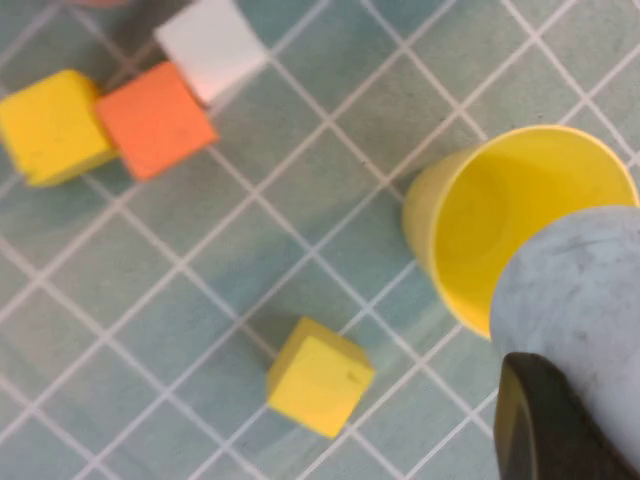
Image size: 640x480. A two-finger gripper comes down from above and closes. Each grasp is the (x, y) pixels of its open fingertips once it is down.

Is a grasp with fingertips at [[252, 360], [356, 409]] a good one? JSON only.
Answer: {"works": true}

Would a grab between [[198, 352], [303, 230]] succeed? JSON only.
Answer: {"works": false, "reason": "misses"}

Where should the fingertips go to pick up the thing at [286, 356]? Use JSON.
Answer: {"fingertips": [[263, 337], [367, 396]]}

